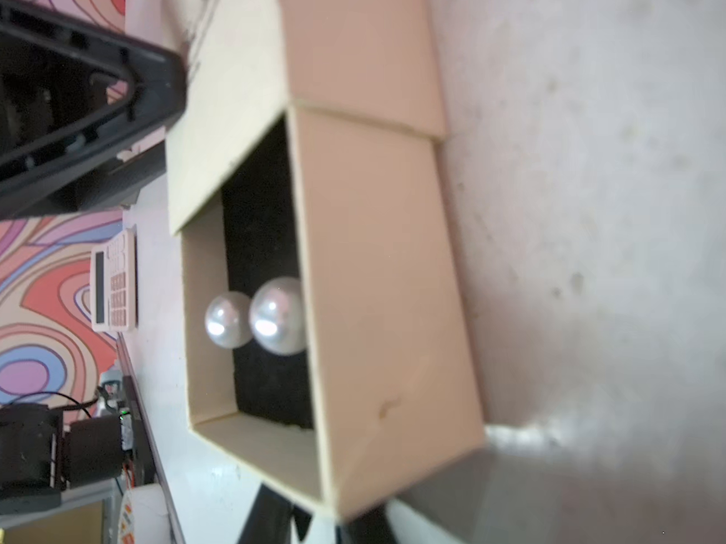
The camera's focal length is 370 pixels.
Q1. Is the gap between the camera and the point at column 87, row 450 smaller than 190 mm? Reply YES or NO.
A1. NO

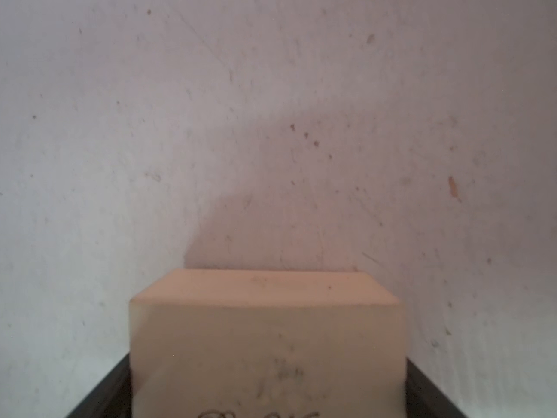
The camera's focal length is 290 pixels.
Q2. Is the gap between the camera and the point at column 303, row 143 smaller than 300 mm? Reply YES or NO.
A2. YES

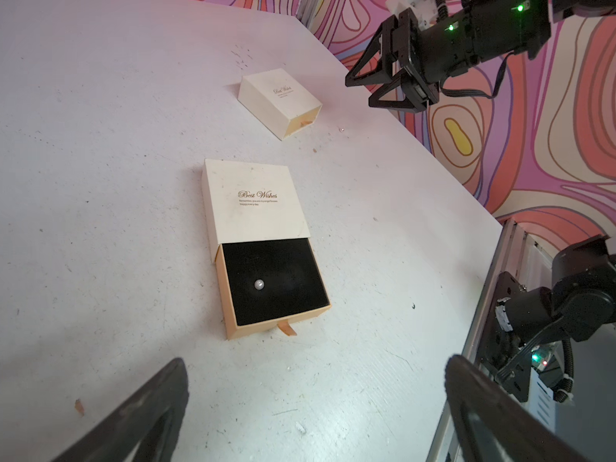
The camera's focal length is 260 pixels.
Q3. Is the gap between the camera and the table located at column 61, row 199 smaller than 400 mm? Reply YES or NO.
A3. YES

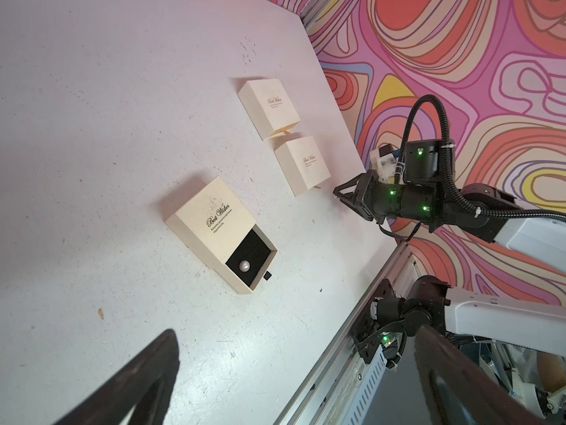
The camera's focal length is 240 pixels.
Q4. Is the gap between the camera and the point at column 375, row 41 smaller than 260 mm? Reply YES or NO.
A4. NO

